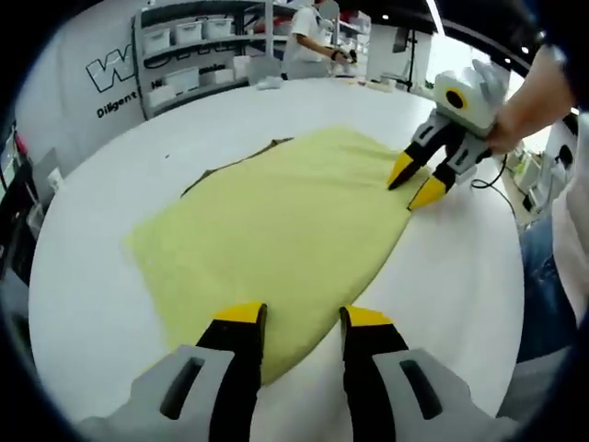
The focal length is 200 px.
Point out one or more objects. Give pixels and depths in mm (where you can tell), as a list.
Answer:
- thin black cable (492, 184)
- dark brown template (210, 172): 234 mm
- round white table (101, 276)
- pale yellow garment (294, 213): 186 mm
- person (308, 37)

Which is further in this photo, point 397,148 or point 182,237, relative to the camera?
point 397,148

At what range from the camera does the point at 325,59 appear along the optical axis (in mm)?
1187

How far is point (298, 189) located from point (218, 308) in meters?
0.144

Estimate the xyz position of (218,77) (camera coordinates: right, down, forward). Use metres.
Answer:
(-0.887, -1.584, 1.612)

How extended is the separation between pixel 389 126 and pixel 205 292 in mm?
493

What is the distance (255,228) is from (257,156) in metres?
0.136

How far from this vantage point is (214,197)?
20.1 cm

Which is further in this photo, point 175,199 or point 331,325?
point 175,199

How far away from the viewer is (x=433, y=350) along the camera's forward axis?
95 mm

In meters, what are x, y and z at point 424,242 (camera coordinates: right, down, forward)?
(0.126, 0.022, 0.166)

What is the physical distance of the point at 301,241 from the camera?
6.46 inches

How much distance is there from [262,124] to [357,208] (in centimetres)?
28.8

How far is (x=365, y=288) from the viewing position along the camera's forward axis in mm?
136

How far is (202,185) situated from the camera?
21.6cm

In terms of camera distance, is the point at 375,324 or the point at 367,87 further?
the point at 367,87

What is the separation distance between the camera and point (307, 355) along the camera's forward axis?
10.3cm

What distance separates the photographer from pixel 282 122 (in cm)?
37.5
